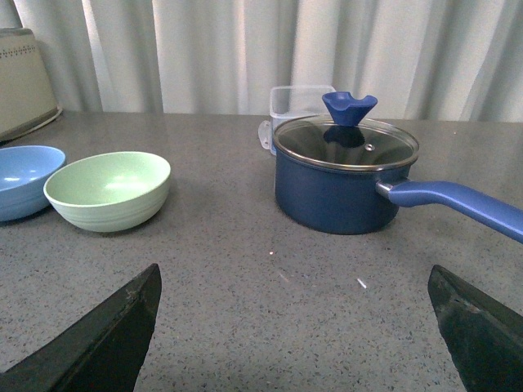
Query: What is the depth value of the blue handle at (457, 203)?
a. 10.3 inches
b. 31.4 inches
c. 18.0 inches
Result: a
Query: How far to the left or right of where the gripper is pointing is the blue handle at (457, 203)?
a. right by 5.9 inches
b. left by 5.9 inches
Result: a
